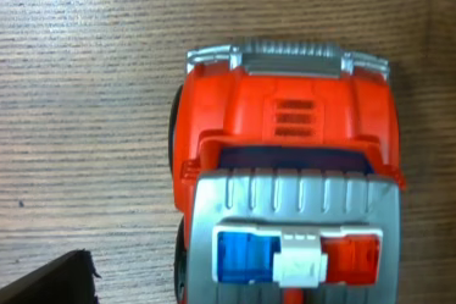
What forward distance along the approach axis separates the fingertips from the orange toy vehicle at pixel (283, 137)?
0.7cm
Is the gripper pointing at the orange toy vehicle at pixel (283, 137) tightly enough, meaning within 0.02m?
no
